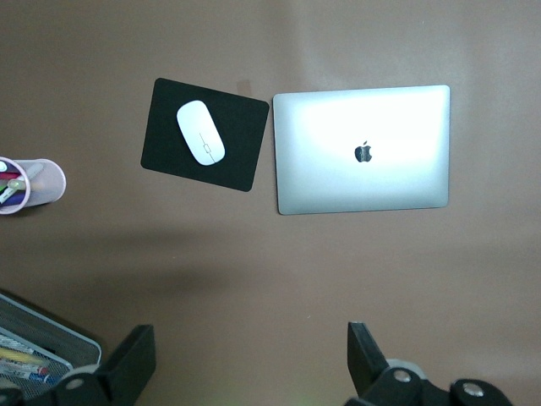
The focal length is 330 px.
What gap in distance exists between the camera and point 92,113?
586 mm

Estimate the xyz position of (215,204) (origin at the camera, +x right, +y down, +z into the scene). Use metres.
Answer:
(-0.105, -0.004, 0.602)

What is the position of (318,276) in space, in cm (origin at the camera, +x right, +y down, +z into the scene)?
(8.4, 13.0, 61.4)

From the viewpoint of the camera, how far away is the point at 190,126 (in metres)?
0.565

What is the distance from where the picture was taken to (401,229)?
0.597 meters

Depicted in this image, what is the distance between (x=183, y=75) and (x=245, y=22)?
0.458 ft

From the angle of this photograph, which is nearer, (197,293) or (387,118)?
(387,118)

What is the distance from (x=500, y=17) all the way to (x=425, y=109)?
0.619ft

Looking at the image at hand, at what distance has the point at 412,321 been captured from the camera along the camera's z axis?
2.032 feet

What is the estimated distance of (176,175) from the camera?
596 mm

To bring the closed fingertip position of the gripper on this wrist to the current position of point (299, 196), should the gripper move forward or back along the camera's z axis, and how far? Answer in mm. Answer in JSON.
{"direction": "forward", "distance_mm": 424}

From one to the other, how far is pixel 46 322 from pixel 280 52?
0.651 metres

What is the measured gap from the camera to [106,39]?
568 mm

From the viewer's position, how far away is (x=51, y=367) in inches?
23.70

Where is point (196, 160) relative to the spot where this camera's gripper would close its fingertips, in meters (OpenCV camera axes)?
(-0.124, -0.144, 0.412)

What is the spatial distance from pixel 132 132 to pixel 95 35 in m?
0.176

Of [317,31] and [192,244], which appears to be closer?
[317,31]

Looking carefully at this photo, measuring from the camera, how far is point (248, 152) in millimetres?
586

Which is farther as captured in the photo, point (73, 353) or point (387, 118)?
point (73, 353)

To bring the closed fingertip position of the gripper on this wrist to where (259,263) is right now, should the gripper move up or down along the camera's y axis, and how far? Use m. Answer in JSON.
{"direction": "down", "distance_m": 0.044}

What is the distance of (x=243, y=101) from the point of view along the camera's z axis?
57.4 centimetres

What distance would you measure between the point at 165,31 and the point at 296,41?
22.7 centimetres

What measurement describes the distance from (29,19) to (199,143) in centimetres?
36.6

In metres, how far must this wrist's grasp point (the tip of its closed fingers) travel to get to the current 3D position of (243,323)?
0.498

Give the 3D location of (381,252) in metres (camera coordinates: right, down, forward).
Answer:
(0.200, 0.085, 0.604)
